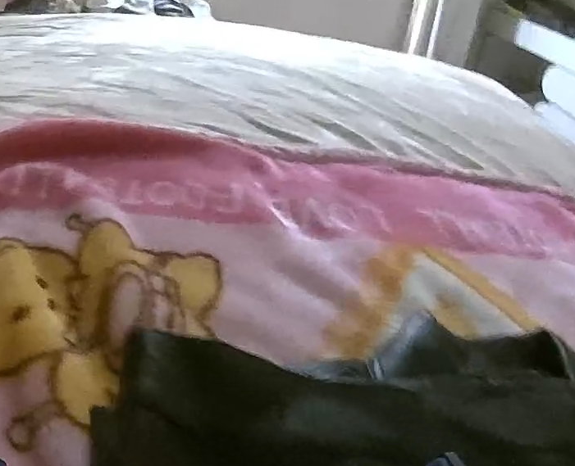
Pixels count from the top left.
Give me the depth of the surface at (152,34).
48 inches
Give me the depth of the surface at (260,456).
8 inches
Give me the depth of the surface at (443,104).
42 inches
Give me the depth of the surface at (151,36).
47 inches
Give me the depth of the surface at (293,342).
13 inches
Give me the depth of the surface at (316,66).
44 inches
